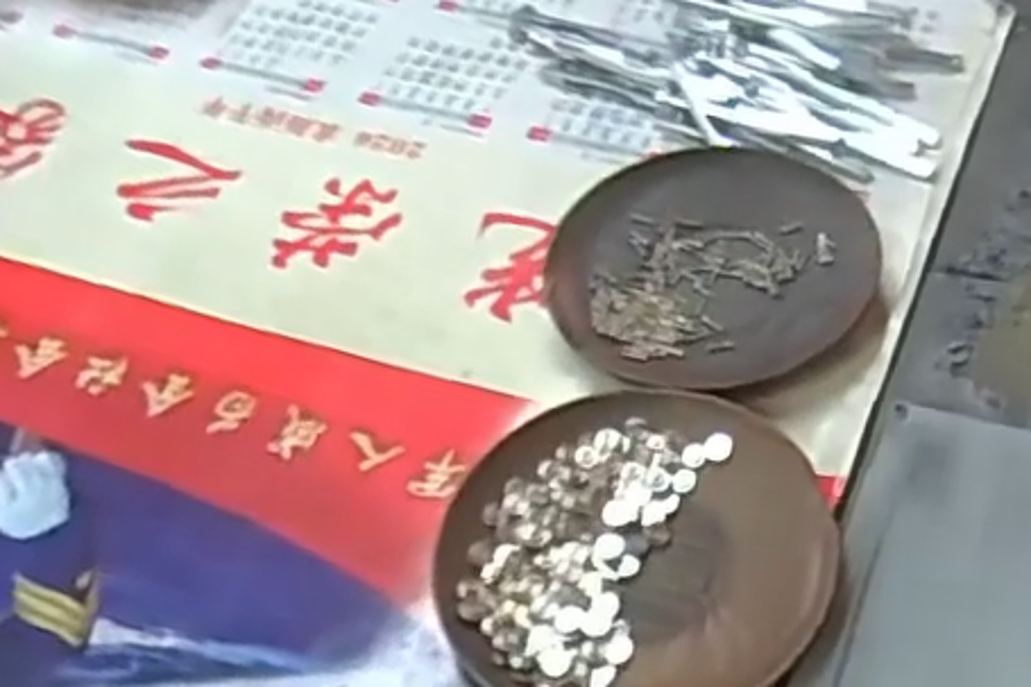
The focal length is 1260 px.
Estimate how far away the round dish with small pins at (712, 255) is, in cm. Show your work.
Opposite edges: (543, 270), (882, 270)
Actual size ~ 12.2 cm
Size in the image = 882 - 543 = 339 px
Distance = focal length * actual size / size in the image = 1260 * 12.2 / 339 = 45.3 cm
